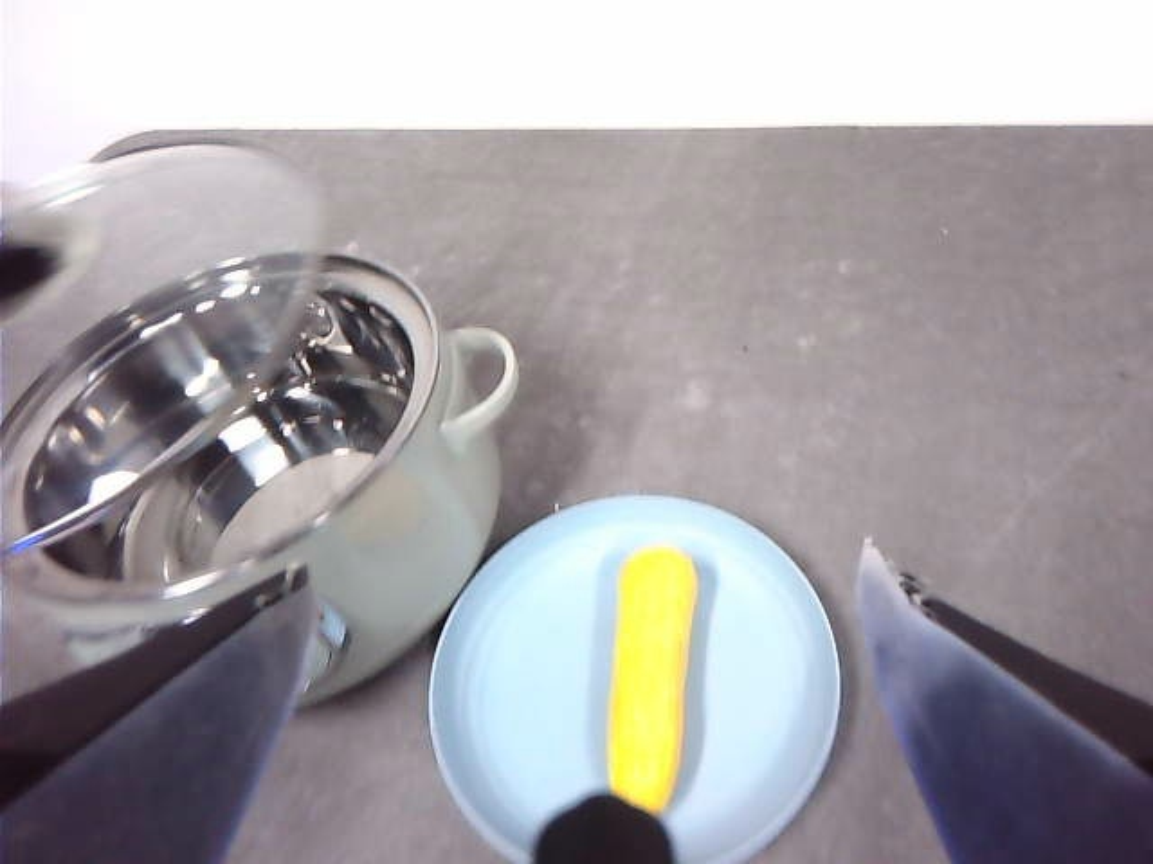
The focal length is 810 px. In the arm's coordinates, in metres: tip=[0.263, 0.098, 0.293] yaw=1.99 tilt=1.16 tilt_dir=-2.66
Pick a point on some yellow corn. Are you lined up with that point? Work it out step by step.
Yellow corn: pixel (658, 576)
Spot straight below the gripper: below the image
Gap right in the image: about 0.004 m
Gap up in the image: about 0.162 m
Image right, in the arm's axes = (cos(yaw), sin(yaw)) = (cos(1.99), sin(1.99)) = (-0.407, 0.913)
Image up, in the arm's axes = (-sin(yaw), cos(yaw)) = (-0.913, -0.407)
Move = gap right * image right + gap up * image up = 0.004 * (-0.407, 0.913) + 0.162 * (-0.913, -0.407) = (-0.150, -0.062) m
New position = tip + move = (0.263, 0.098) + (-0.150, -0.062) = (0.113, 0.036) m
Length of the move = sqrt((-0.150)^2 + (-0.062)^2) = 0.162 m
Lined up (within 0.02 m)? 0.162 >= 0.02, so no
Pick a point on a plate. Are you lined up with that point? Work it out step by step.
Plate: pixel (523, 666)
Spot straight below the gripper: below the image
Gap right in the image: about -0.071 m
Gap up in the image: about 0.138 m
Image right, in the arm's axes = (cos(yaw), sin(yaw)) = (cos(1.99), sin(1.99)) = (-0.407, 0.913)
Image up, in the arm's axes = (-sin(yaw), cos(yaw)) = (-0.913, -0.407)
Move = gap right * image right + gap up * image up = -0.071 * (-0.407, 0.913) + 0.138 * (-0.913, -0.407) = (-0.097, -0.121) m
New position = tip + move = (0.263, 0.098) + (-0.097, -0.121) = (0.166, -0.023) m
Length of the move = sqrt((-0.097)^2 + (-0.121)^2) = 0.155 m
Lined up (within 0.02 m)? 0.155 >= 0.02, so no
